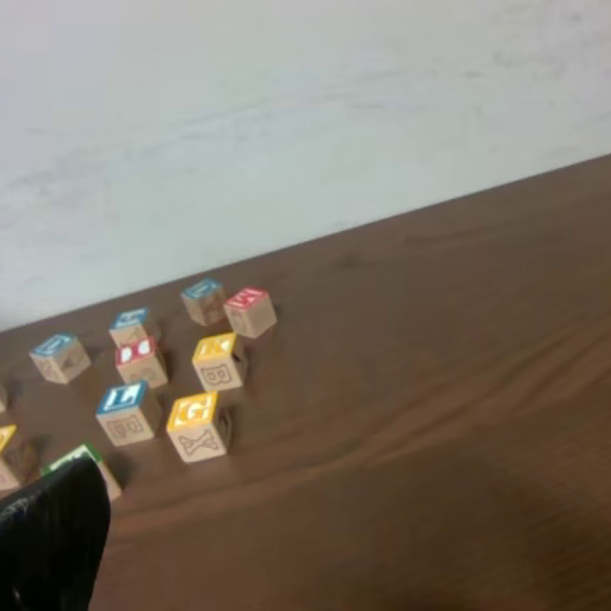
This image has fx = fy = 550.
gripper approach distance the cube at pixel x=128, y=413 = 23 centimetres
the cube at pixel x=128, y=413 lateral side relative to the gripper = left
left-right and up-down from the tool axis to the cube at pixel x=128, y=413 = 17 centimetres left, then 15 centimetres down
